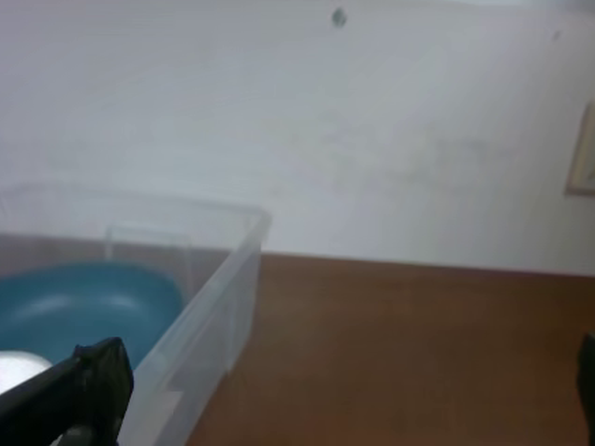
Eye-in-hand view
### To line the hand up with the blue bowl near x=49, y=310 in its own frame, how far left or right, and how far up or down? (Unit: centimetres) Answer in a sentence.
The sideways and vertical offset from the gripper's axis to the blue bowl near x=49, y=310 is 28.6 cm left and 20.3 cm down.

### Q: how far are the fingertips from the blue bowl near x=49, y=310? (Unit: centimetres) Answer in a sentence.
The separation between the fingertips and the blue bowl measures 44.1 cm.

